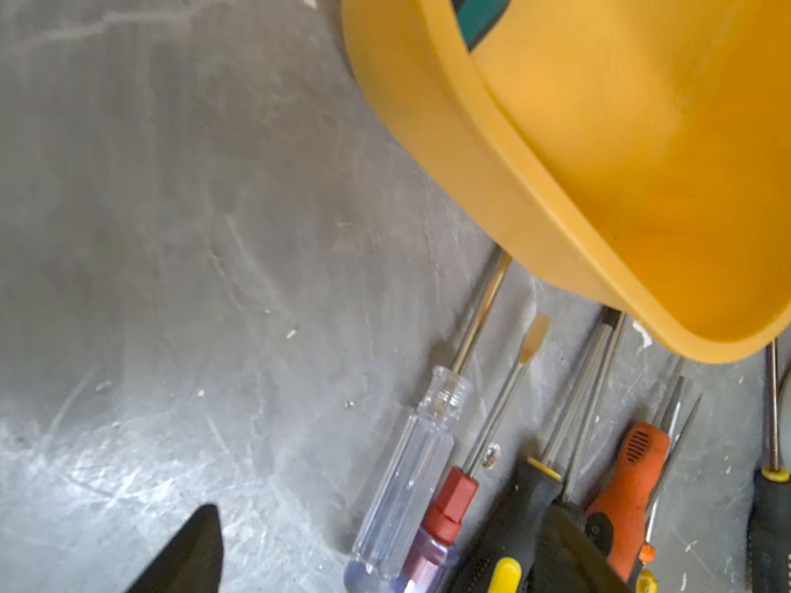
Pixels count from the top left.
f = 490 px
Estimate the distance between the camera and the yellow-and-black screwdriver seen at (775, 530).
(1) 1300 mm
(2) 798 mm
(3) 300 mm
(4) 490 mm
(3)

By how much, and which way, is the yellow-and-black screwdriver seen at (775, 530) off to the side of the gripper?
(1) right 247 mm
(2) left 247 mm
(1)

